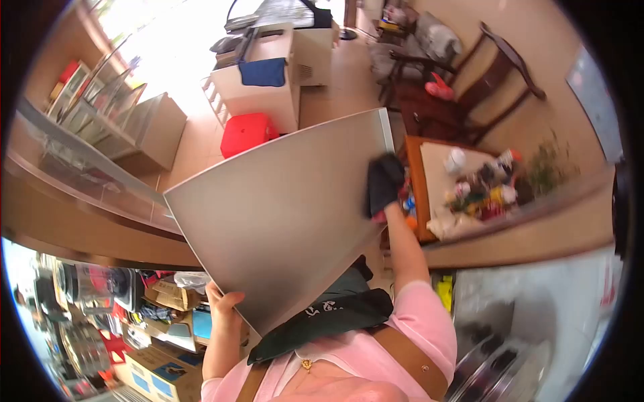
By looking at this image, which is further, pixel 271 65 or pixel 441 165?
pixel 271 65

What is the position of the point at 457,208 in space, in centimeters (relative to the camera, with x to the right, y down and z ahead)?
(53.1, -0.2, 63.0)

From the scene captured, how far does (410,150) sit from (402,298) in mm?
771

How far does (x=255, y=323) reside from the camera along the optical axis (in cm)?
39.1

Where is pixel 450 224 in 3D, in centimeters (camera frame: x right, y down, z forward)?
(50.3, 6.1, 64.2)

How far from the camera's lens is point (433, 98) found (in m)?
1.19

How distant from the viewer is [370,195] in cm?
56.9

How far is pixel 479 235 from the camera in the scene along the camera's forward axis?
0.54 m

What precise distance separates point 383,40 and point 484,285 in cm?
256.4

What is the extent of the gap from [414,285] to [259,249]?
0.34 m

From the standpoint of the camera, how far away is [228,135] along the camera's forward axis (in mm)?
1201

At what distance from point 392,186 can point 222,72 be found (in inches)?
45.10

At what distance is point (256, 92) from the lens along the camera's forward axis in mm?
1082

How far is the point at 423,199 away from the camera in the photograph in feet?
2.64

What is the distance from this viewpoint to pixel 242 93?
1.08m

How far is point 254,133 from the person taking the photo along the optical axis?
1225mm

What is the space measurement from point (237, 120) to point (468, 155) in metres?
1.50

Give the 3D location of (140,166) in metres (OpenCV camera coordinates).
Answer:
(-1.758, -0.426, 1.484)

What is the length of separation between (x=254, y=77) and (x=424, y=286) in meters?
1.22
